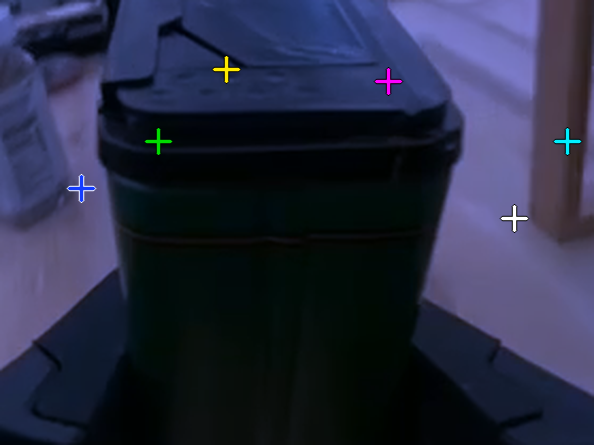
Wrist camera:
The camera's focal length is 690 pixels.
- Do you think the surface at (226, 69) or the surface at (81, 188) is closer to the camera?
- The surface at (226, 69).
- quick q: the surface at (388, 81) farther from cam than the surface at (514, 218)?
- No.
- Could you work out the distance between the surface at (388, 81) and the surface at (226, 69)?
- 1.4 cm.
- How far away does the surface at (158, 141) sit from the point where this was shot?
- 5.6 cm.
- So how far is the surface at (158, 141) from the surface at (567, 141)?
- 24.1 cm.
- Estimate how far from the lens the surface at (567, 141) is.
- 27.1 cm.
